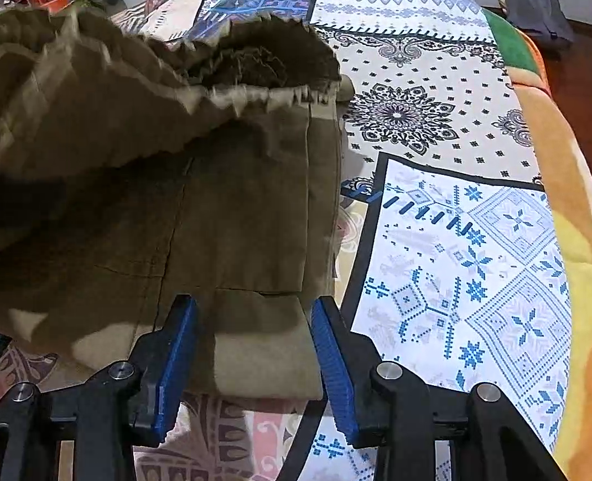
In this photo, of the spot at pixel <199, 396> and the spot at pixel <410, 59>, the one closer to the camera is the spot at pixel <199, 396>.
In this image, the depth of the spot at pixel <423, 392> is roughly 7 centimetres.
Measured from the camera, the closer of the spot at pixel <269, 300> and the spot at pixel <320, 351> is the spot at pixel <320, 351>.
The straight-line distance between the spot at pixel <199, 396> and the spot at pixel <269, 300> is 5 centimetres.
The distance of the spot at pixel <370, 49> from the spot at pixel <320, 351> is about 34 centimetres.
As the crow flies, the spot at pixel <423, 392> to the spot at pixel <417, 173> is 18 centimetres.
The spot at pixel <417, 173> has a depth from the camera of 22 centimetres.
